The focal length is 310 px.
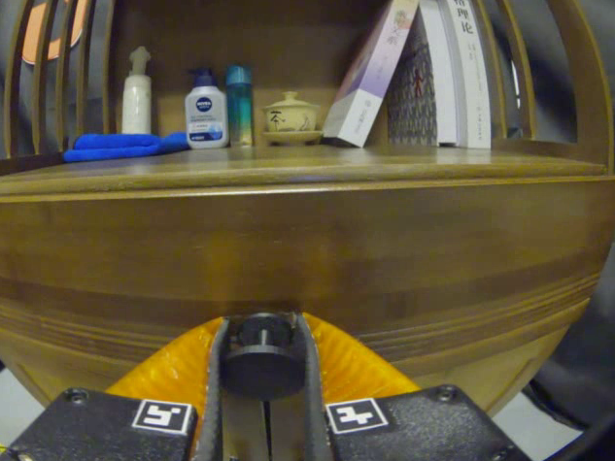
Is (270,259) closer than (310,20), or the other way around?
(270,259)

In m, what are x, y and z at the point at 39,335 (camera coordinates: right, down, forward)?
(-0.182, 0.095, 0.146)

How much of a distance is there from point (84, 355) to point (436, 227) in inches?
9.08

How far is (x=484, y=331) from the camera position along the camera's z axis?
172mm

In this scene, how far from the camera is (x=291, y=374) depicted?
0.352ft

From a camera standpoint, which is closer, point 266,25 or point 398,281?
point 398,281

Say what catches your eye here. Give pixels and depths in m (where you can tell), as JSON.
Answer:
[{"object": "blue cloth", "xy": [114, 148], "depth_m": 0.308}, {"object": "dark round drawer knob", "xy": [260, 362], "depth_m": 0.106}, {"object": "lidded cup", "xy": [290, 118], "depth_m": 0.372}, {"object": "wooden cabinet", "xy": [268, 249], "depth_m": 0.142}, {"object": "countertop", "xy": [240, 168]}]

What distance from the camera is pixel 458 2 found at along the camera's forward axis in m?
0.240

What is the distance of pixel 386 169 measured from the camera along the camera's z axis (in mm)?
144

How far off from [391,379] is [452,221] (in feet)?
0.300

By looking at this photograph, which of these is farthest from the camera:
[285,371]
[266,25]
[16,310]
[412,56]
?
[266,25]

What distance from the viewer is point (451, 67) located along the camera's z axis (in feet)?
0.941

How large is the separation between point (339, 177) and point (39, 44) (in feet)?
1.285

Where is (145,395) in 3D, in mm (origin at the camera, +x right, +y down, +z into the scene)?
(-49, 64, 77)

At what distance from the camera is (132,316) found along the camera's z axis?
0.146 m

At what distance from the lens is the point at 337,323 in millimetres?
158

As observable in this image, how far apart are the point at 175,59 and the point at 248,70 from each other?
13.1 cm

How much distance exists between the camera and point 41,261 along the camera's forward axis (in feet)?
0.428
